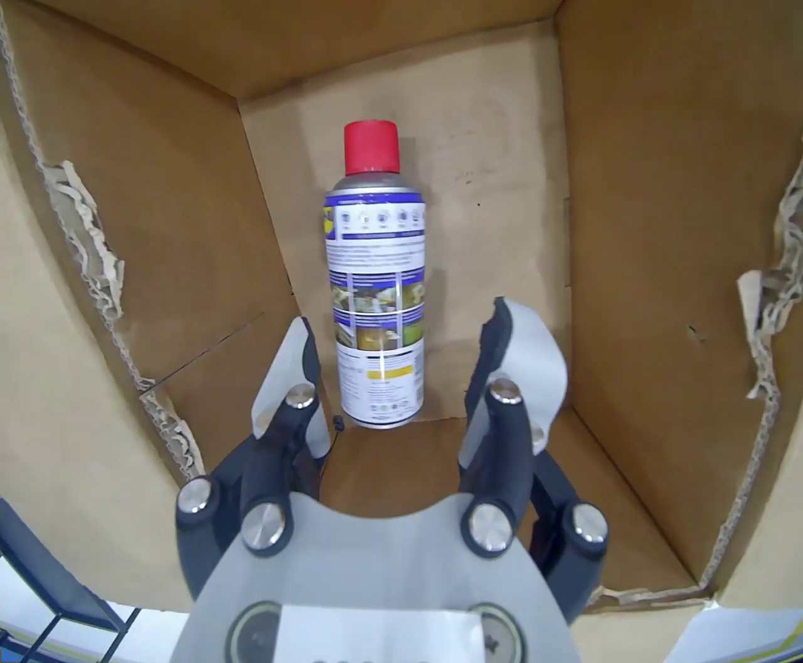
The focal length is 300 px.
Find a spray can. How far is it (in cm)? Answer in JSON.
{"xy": [372, 213], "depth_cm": 14.5}
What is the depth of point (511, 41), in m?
0.176
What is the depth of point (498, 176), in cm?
20.5
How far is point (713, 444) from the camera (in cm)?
11.2
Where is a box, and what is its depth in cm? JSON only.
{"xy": [603, 166], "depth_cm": 15.7}
